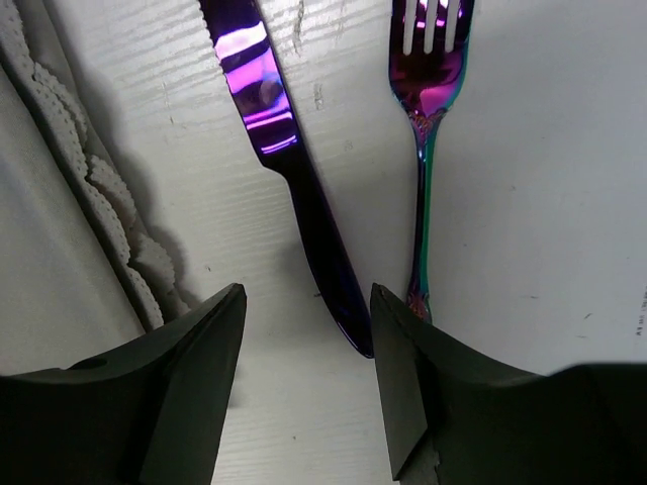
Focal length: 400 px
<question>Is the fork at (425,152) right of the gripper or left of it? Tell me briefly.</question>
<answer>Going by the photo, right.</answer>
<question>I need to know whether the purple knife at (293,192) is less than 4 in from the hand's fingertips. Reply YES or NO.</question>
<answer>YES</answer>
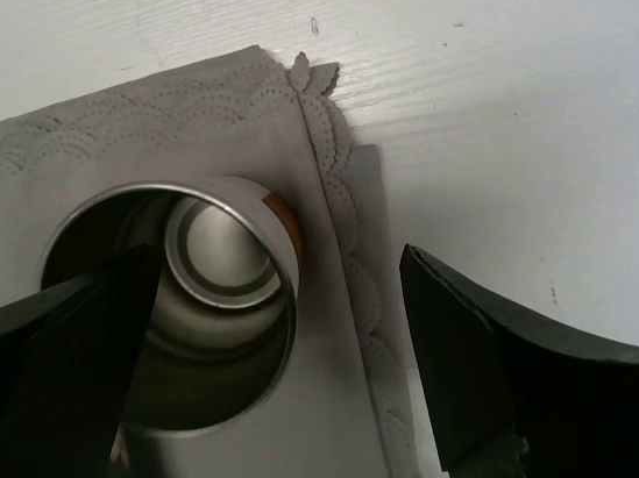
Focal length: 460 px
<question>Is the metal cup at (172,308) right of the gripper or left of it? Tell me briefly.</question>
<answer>Going by the photo, left.</answer>
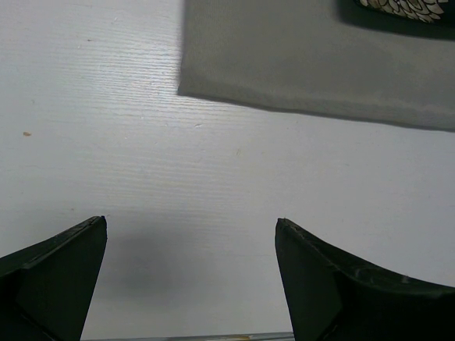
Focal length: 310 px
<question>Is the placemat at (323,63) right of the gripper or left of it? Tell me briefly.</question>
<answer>Going by the photo, right.</answer>
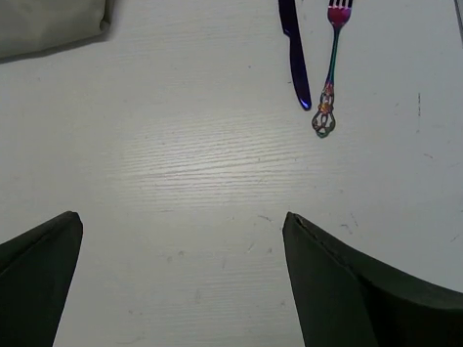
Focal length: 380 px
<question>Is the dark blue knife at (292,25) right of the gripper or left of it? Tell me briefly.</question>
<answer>Going by the photo, right.</answer>
